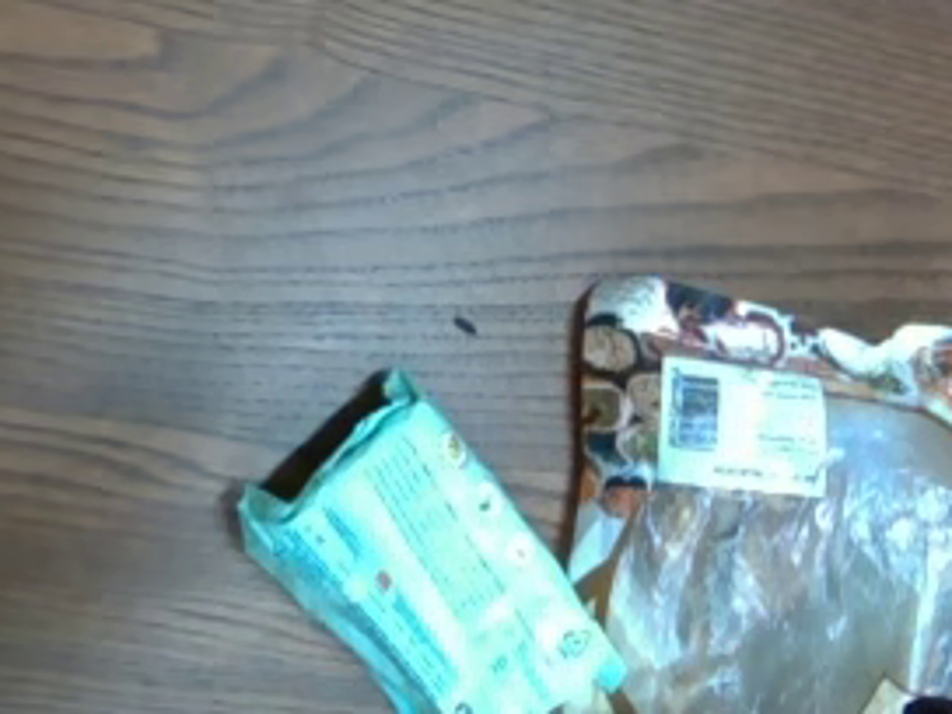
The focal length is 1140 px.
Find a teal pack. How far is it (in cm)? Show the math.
Location: (400, 547)
Edge pixels: (347, 644), (523, 518)
Size in pixels = sqrt((523 - 347)^2 + (644 - 518)^2) = 216 px
Actual size: about 6.6 cm
Distance = focal length * actual size / size in pixels = 1140 * 6.6 / 216 = 34.8 cm
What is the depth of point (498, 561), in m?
0.35
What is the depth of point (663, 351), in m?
0.36
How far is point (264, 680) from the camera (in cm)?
35.9
